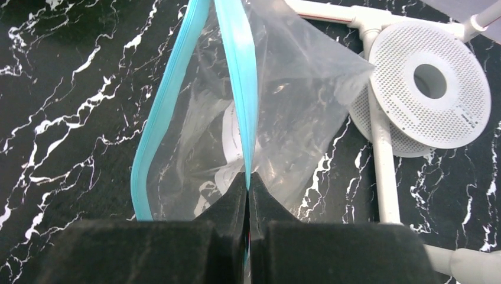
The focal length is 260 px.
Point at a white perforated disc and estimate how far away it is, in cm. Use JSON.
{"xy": [423, 61], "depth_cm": 37.0}
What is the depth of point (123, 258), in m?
0.031
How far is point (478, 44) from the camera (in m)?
0.495
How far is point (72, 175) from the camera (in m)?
0.308
